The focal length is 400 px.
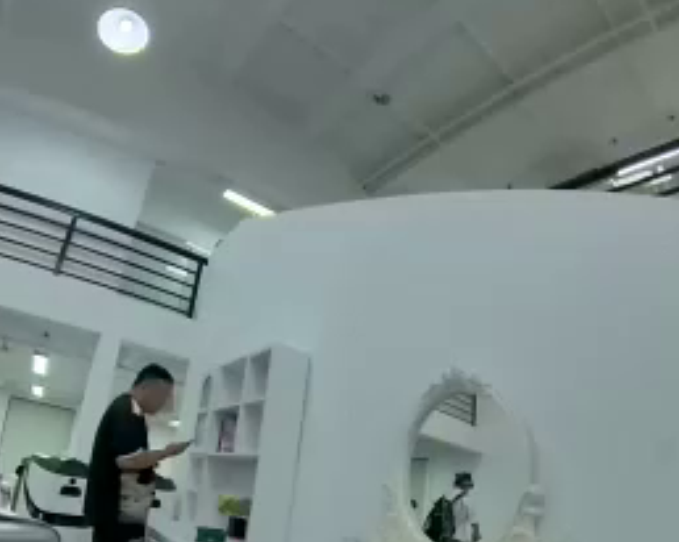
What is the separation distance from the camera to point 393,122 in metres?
5.79

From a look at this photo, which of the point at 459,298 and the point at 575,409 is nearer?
the point at 575,409

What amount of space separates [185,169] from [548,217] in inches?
176.86

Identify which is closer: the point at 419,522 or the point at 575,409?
the point at 575,409

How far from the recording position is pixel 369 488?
5.049 feet

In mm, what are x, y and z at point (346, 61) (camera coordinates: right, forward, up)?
(149, 5037, 2560)

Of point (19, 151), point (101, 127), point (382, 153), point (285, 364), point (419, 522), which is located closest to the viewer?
point (419, 522)

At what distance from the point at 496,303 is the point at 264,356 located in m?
1.29

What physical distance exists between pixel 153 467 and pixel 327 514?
950mm

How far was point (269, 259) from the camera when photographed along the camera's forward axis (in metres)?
3.25

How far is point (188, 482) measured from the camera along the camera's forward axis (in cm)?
228.7

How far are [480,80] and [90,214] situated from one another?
4.76m

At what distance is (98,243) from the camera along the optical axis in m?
3.77

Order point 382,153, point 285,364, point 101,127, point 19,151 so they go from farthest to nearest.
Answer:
1. point 382,153
2. point 101,127
3. point 19,151
4. point 285,364

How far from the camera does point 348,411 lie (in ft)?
6.09

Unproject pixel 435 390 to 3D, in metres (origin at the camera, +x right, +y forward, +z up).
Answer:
(0.385, 1.513, -0.442)

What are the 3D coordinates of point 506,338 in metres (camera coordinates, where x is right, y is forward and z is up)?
(0.618, 1.463, -0.217)

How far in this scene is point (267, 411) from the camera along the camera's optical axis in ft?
6.49

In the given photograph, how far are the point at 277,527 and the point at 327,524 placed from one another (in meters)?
0.34

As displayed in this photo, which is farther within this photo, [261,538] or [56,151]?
[56,151]

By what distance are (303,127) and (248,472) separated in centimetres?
506.3

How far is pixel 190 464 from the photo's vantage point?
2363 mm

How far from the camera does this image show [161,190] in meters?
5.05
